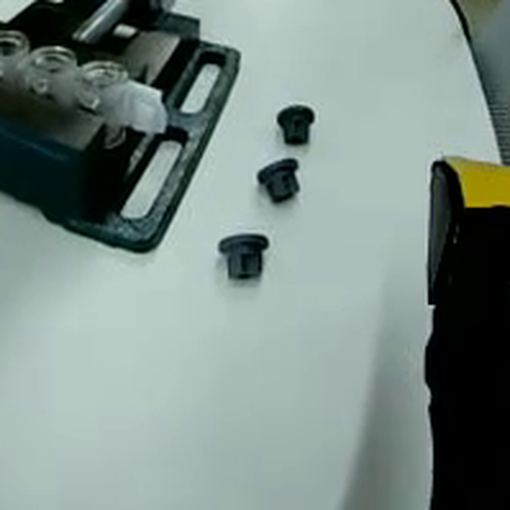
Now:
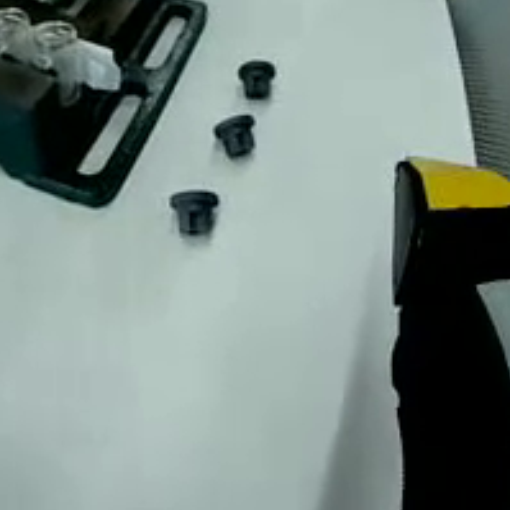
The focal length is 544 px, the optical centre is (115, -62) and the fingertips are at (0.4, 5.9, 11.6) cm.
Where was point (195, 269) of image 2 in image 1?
[245, 313]
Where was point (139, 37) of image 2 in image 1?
[175, 82]
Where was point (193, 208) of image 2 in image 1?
[244, 251]
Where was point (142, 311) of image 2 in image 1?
[192, 354]
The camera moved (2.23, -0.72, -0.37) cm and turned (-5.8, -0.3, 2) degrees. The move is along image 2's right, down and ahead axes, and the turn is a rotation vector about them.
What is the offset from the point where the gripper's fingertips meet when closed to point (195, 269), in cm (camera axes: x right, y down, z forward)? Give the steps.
Same point in image 1: (245, 313)
Lens distortion: too large to triangulate
Depth by eye: about 17.4 cm
Right of the camera: about 3.0 cm
Down from the camera: about 12.4 cm
From the fingertips = (right, down, depth) - fingertips = (3.0, 12.4, 17.4) - (0.4, 5.9, 11.6) = (2.6, 6.5, 5.8) cm
Between the fingers? no
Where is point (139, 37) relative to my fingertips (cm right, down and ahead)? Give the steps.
Same point in image 1: (175, 82)
Lens distortion: small
Corrected for the turn = (175, 82) rotated by (5.8, 0.3, -2) degrees = (181, 22)
Shift in x = 181 - 139 = 42 px
Pixels from centre = 181 - 115 = 66 px
Depth = (focal length * move right - pixels from centre * move ahead) / shift = (544 * 2.23 - 66 * (-0.37)) / 42 = (1213.12 - (-24.42)) / 42 = 1237.54 / 42 = 29.5 cm
Right of the camera = (x - centre x) * depth / focal length = (139 - 115) * 29.5 / 544 = 1.3 cm
Down from the camera = (y - centre y) * depth / focal length = (37 - (-62)) * 29.5 / 544 = 5.4 cm
From the fingertips = (right, down, depth) - fingertips = (1.3, 5.4, 29.5) - (0.4, 5.9, 11.6) = (0.9, -0.5, 17.9) cm
Between the fingers? no
